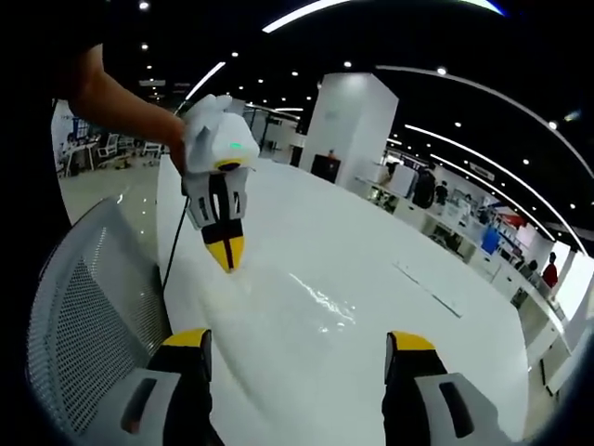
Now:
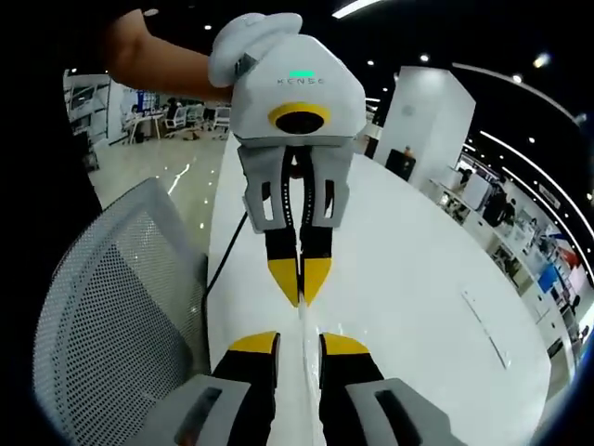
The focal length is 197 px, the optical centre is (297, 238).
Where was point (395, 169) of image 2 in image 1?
[321, 173]
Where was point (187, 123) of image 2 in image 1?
[118, 150]
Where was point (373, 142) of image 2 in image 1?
[298, 150]
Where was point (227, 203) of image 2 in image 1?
[167, 221]
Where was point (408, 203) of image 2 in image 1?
[333, 201]
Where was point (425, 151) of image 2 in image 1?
[350, 152]
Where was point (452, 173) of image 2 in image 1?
[378, 168]
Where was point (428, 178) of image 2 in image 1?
[354, 177]
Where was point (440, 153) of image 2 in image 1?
[364, 152]
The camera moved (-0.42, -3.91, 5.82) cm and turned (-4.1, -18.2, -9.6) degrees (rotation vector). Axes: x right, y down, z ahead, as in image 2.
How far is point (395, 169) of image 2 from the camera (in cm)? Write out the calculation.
In image 1: (321, 173)
Lens distortion: too large to triangulate
Estimated depth ≈ 236.2 cm
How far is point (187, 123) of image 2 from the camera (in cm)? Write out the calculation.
In image 1: (118, 150)
Lens distortion: too large to triangulate
Estimated depth ≈ 365.9 cm
